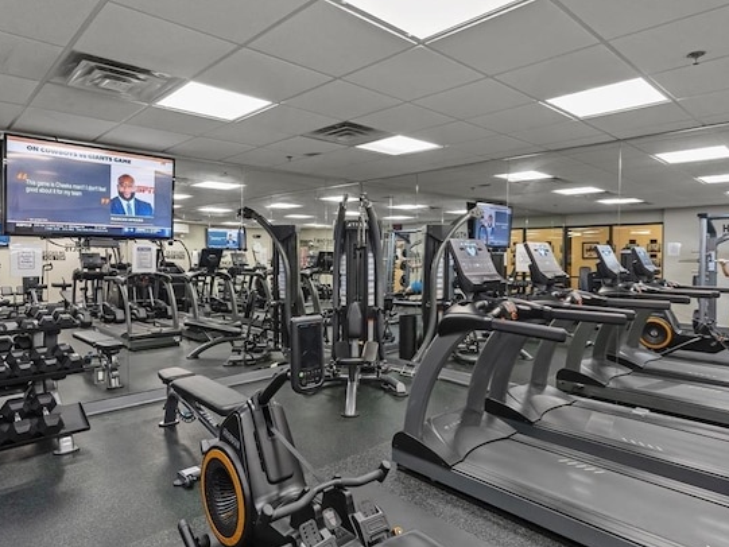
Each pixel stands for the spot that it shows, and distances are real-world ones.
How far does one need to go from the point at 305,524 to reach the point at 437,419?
1575mm

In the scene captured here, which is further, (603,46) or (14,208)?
(14,208)

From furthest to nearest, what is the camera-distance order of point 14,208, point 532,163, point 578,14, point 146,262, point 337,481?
point 532,163 → point 146,262 → point 14,208 → point 578,14 → point 337,481

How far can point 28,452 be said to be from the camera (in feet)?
9.88

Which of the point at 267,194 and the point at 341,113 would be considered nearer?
the point at 341,113

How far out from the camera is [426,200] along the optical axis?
7.24m

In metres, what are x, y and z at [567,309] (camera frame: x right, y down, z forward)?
(1.04, 0.18, 2.37)

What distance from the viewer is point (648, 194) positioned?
5549mm

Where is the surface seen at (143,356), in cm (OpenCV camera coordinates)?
(-259, 97, 534)

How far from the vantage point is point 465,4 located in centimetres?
239

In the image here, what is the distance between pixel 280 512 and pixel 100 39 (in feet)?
9.07

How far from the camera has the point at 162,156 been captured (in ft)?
15.7

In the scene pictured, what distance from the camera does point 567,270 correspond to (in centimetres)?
602

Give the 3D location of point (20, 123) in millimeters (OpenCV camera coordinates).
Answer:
(-3151, -1377, 4176)

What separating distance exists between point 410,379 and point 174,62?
12.1 feet

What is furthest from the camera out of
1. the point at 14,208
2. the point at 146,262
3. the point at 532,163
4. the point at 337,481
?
the point at 532,163

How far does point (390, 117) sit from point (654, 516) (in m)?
3.53

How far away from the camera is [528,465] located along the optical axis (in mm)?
2569

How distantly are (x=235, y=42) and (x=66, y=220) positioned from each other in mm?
2548

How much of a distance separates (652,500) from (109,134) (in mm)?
5251

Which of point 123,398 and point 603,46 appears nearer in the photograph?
point 603,46

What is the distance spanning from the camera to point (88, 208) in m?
4.25

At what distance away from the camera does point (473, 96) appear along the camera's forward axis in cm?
372
